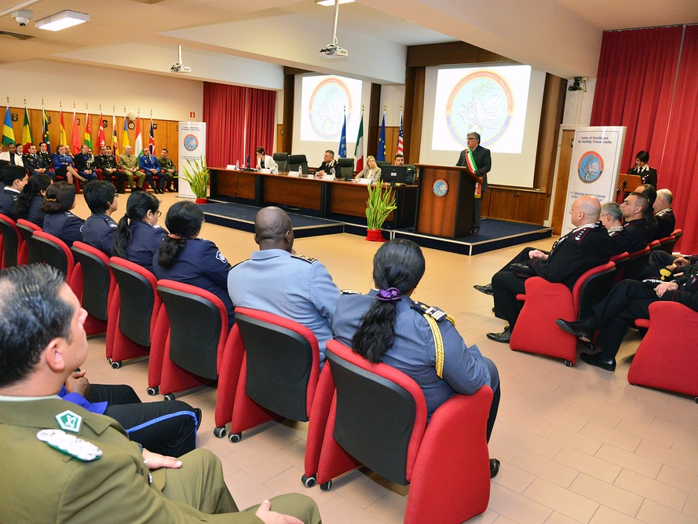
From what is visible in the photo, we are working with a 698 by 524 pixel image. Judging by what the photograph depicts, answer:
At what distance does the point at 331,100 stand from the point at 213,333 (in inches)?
440

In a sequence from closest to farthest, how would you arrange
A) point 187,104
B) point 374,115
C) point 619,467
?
point 619,467, point 374,115, point 187,104

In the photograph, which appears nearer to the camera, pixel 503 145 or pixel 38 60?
pixel 503 145

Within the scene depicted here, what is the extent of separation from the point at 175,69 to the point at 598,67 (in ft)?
24.5

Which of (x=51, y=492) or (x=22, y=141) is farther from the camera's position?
(x=22, y=141)

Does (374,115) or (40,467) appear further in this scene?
(374,115)

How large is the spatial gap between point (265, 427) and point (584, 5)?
7.54 metres

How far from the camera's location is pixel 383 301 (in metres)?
1.74

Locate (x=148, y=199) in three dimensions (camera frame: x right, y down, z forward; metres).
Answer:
(-1.22, -0.38, 3.14)

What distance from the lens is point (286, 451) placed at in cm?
241

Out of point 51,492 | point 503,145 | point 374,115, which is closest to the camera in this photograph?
point 51,492

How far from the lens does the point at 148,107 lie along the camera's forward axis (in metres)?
14.4

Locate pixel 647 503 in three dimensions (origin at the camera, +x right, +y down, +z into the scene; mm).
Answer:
(1235, 1002, 2194)

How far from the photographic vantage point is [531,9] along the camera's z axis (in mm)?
6823

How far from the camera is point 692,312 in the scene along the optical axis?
3124mm

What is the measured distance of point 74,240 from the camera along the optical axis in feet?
12.4

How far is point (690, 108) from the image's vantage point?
26.4 feet

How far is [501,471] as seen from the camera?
7.71 feet

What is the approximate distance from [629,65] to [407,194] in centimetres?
414

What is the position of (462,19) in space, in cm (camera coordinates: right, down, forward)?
(122, -262, 566)

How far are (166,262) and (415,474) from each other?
1.64m

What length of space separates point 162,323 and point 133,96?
13.2 meters

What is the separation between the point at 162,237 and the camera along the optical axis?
3105 millimetres
